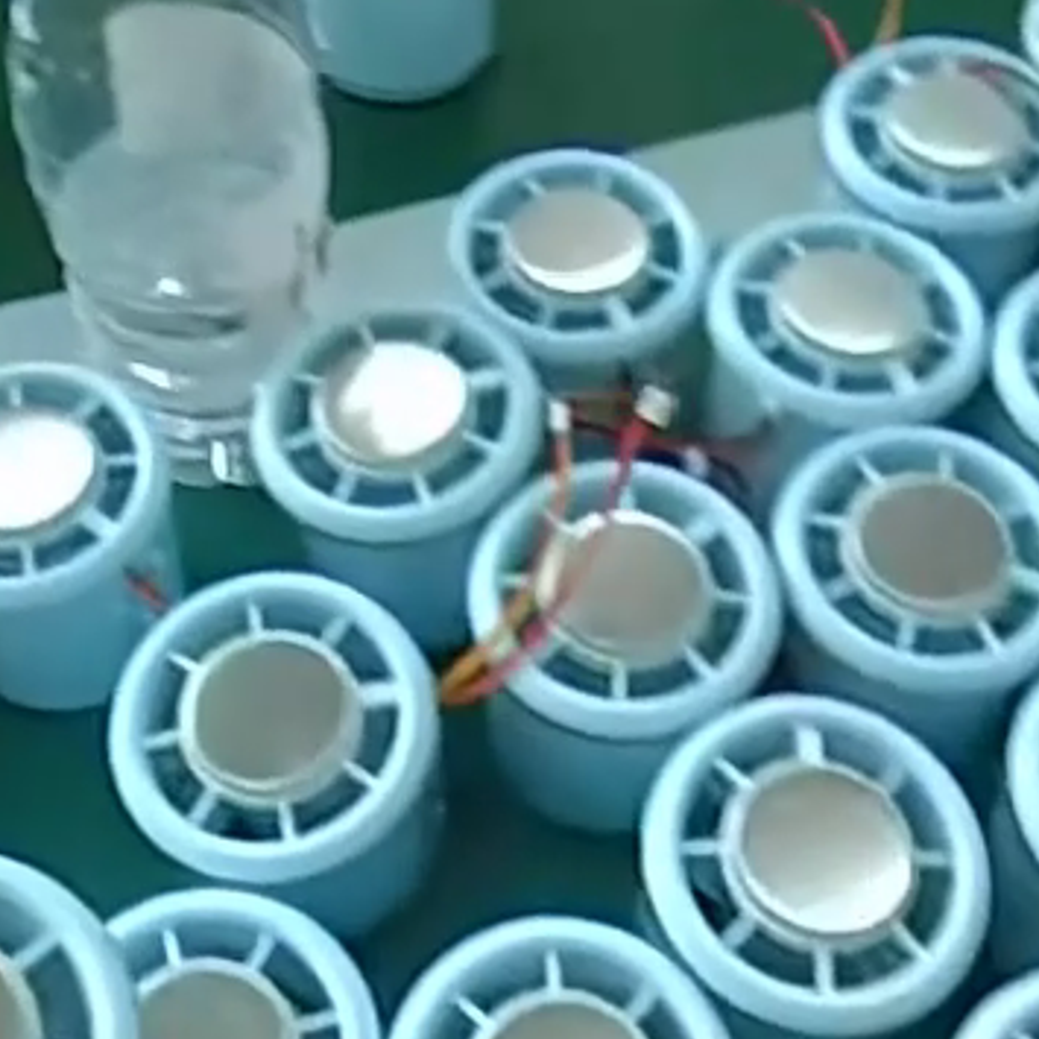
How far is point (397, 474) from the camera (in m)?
0.347
